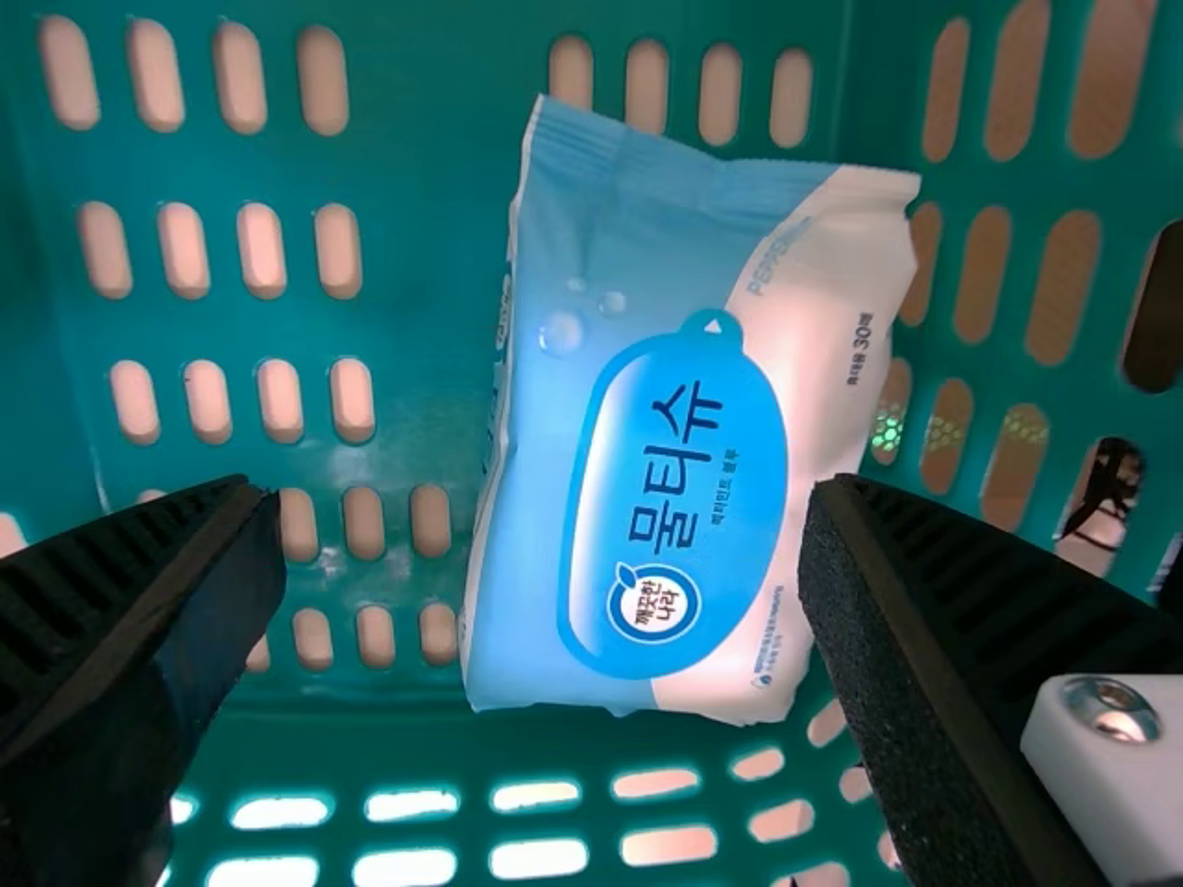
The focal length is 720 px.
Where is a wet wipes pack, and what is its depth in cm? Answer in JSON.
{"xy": [699, 305], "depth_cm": 13.8}
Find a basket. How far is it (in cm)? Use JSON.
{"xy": [174, 235], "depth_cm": 16.9}
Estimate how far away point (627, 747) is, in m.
0.210
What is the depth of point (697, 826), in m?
0.192
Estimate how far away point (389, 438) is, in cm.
19.1
